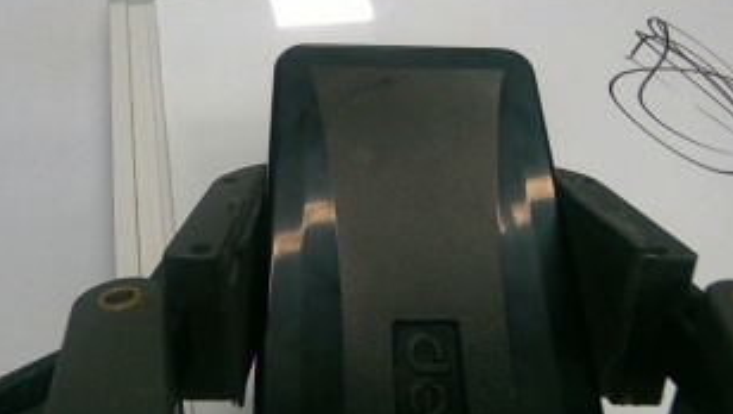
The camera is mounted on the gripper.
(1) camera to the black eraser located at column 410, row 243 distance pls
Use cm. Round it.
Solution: 8cm
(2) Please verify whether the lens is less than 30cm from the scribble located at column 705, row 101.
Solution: yes
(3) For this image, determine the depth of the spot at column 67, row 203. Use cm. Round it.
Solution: 16cm
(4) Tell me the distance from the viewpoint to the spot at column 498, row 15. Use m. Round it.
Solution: 0.22m
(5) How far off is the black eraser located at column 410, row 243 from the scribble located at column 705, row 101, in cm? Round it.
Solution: 20cm
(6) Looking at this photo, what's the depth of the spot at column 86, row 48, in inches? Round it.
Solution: 8in
